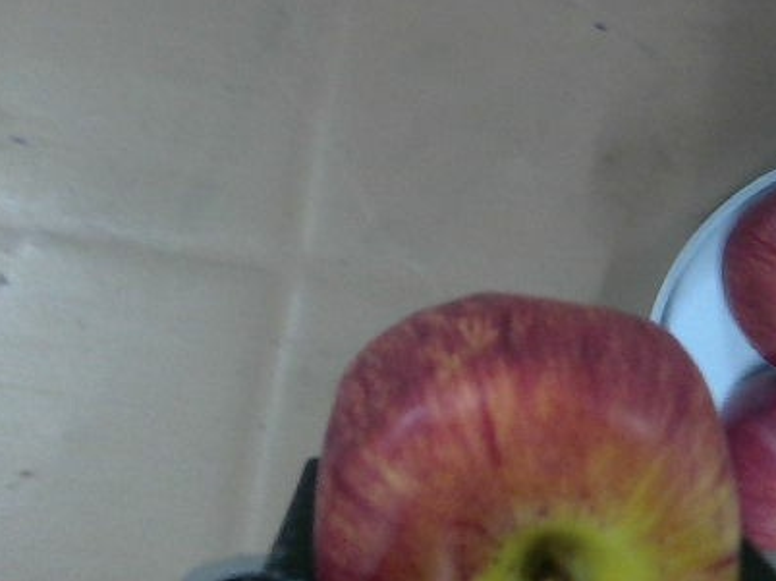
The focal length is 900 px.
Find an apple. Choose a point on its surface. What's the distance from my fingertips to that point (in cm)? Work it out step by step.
Where the fingertips would meet: pixel (491, 507), depth ≈ 16.0 cm
Apple: pixel (526, 481), depth ≈ 11.0 cm
Forward = object depth − fingertip depth = 11.0 − 16.0 = -5.0 cm
Right of the fingertips ≈ 0.0 cm
Down from the fingertips ≈ -2.1 cm
Total distance = √(forward² + right² + down²) = √((-5.0)² + 0.0² + (-2.1)²) = 5.4 cm
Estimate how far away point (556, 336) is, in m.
0.12
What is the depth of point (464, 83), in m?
0.37
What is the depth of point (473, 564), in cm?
10.9
